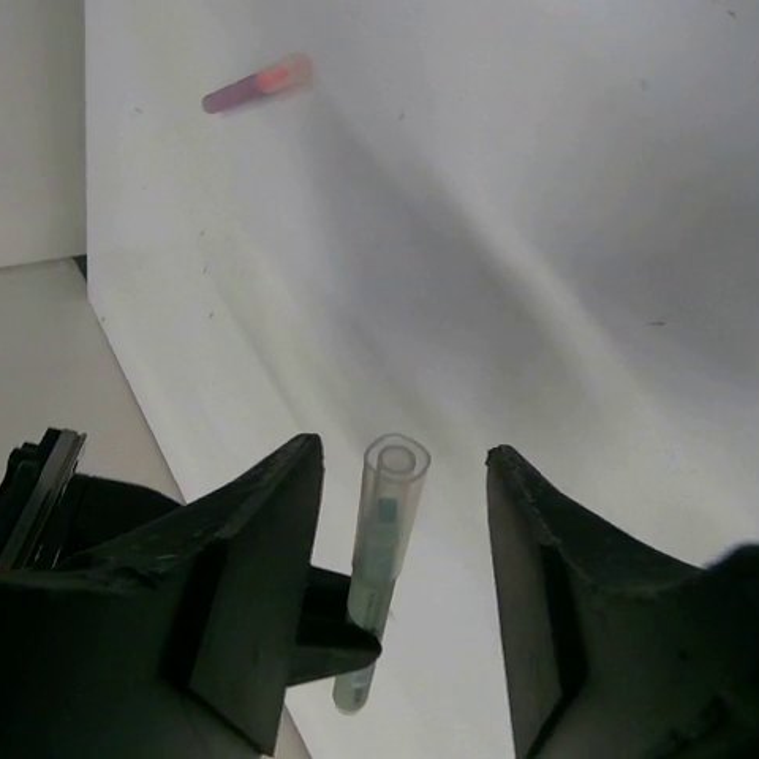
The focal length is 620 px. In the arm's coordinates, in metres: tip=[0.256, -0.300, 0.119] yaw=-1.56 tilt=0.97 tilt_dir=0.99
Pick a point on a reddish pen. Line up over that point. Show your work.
Reddish pen: at (291, 71)
Going straight down, the gripper lands at: (649, 358)
Gap right in the image ≈ -0.220 m
Gap up in the image ≈ 0.097 m
Image right, in the arm's axes = (cos(yaw), sin(yaw)) = (cos(-1.56), sin(-1.56)) = (0.011, -1.000)
Image up, in the arm's axes = (-sin(yaw), cos(yaw)) = (1.000, 0.011)
Move = gap right · image right + gap up · image up = -0.220 · (0.011, -1.000) + 0.097 · (1.000, 0.011) = (0.095, 0.221) m
Target = tip + move = (0.256, -0.300) + (0.095, 0.221) = (0.351, -0.079) m
Distance to move = √(0.095² + 0.221²) = 0.241 m
Lined up before the move (within 0.02 m)? 0.241 ≥ 0.02, so no
